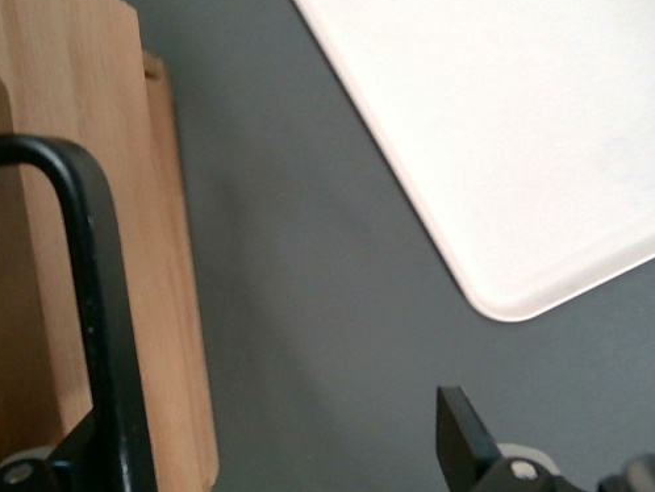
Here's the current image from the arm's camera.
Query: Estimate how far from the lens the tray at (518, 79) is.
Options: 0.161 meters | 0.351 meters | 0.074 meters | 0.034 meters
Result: 0.351 meters
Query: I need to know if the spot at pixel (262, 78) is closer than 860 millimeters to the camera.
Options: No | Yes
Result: Yes
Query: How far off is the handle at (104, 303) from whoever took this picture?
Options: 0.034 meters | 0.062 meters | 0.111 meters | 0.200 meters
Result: 0.111 meters
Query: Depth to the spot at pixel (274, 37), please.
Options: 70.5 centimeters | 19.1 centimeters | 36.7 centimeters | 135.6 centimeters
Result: 36.7 centimeters
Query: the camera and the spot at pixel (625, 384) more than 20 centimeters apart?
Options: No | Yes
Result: Yes
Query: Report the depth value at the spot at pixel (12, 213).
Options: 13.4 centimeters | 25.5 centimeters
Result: 13.4 centimeters
